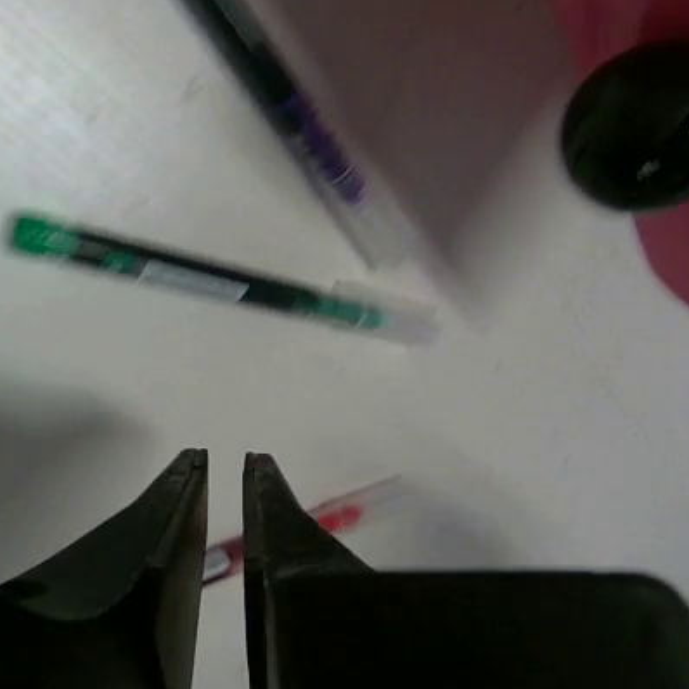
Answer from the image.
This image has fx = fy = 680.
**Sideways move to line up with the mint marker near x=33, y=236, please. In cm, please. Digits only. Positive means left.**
4.3

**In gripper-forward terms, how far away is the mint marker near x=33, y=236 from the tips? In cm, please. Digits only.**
4.0

